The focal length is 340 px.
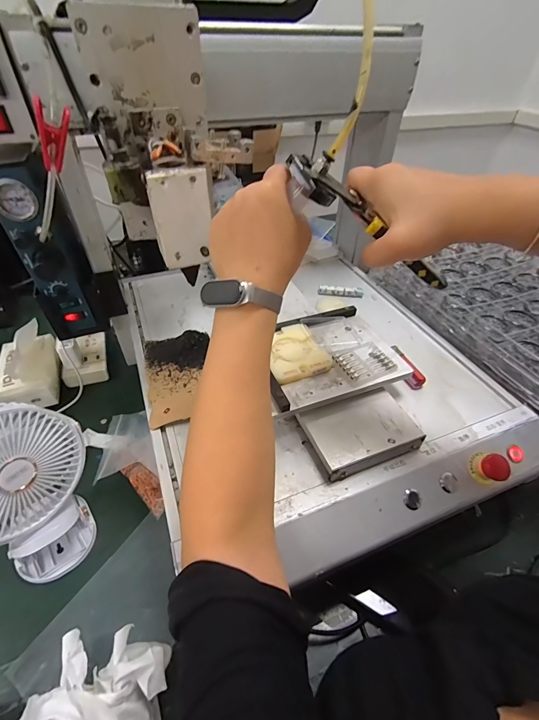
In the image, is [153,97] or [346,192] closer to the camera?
[346,192]

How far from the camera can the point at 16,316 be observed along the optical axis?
2.559 feet

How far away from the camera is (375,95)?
0.55 meters

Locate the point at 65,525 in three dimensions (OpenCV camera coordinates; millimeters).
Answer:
(-258, 210, 416)

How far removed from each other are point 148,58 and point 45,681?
0.63m

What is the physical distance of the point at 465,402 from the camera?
17.49 inches

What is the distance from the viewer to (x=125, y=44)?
311 mm

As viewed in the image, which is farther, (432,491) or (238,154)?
(432,491)

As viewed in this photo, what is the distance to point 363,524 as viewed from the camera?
33.8 cm

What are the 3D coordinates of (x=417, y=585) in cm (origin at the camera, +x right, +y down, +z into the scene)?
(17.4, 26.6, 39.4)

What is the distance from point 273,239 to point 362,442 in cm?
23.4

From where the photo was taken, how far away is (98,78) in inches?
12.57

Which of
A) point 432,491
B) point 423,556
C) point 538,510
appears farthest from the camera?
point 538,510

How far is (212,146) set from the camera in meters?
0.32

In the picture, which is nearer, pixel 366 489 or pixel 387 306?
pixel 366 489

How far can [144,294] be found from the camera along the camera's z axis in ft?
2.03

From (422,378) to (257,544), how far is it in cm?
31.4

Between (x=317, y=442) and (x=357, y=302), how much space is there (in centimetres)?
33.3

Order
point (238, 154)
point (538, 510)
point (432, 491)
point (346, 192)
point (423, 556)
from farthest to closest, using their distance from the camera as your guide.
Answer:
point (538, 510) → point (423, 556) → point (432, 491) → point (238, 154) → point (346, 192)

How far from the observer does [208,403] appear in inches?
10.46

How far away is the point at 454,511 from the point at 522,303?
377 millimetres

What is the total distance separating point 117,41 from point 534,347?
1.937ft

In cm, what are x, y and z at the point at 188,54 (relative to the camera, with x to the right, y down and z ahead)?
(-7.8, -29.4, 33.2)
